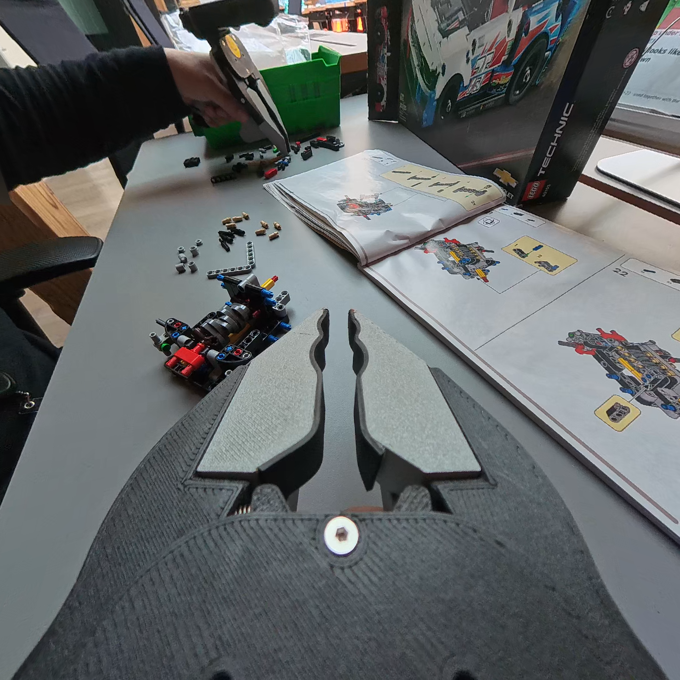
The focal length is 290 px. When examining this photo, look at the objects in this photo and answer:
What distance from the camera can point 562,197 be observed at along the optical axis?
1.048ft

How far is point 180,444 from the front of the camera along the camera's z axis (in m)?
0.070

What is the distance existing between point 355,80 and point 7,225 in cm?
97.3

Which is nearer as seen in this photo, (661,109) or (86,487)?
(86,487)

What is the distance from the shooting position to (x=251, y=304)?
0.764 ft

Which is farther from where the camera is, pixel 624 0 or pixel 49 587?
pixel 624 0

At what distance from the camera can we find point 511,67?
0.284 m

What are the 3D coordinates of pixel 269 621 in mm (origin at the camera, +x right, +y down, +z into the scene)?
(-10, 40, 41)

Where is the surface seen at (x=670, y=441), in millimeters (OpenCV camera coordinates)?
(177, 54, 153)

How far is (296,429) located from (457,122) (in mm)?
476

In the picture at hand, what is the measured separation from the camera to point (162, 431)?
192 mm

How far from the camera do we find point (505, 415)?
17.5cm

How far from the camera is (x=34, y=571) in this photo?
0.488 feet

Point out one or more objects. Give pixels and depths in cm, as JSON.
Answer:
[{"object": "open instruction booklet", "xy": [515, 294], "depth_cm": 23.2}, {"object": "L-beam", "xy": [239, 266], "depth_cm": 29.9}, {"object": "part-built chassis", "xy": [224, 327], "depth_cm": 21.0}]

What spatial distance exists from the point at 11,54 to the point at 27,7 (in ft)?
10.678

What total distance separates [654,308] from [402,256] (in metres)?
0.192

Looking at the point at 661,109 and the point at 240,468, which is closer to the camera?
the point at 240,468

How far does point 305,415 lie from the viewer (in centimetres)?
7.8
